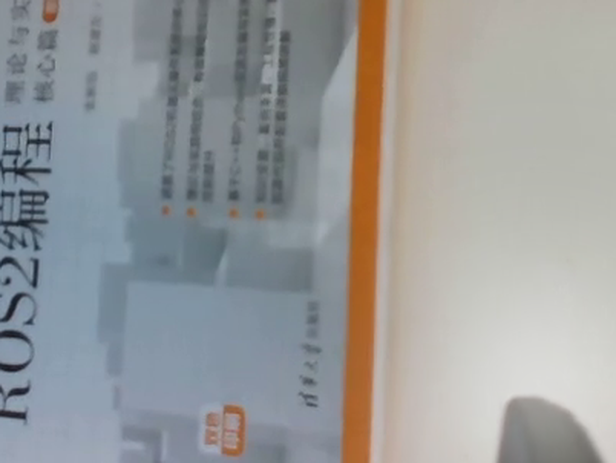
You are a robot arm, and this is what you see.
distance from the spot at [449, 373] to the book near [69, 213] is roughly 0.106 m
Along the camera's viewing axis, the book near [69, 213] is 0.235 m out.
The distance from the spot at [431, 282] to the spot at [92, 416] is 0.093 m.
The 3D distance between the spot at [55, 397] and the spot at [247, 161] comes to 0.079 m.
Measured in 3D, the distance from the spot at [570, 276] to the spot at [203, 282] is 0.091 m.
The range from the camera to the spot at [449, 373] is 0.242 m.
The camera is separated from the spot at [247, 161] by 0.222 m.
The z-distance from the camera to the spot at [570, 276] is 0.235 m.
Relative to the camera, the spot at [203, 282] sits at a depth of 0.225 m.
